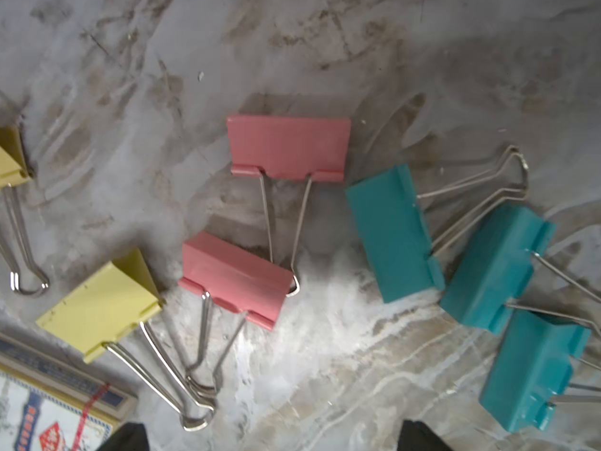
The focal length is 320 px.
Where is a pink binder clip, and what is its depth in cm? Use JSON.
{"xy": [235, 279], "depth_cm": 14.8}
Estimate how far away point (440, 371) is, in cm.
16.2
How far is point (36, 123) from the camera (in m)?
0.16
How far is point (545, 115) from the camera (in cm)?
13.5
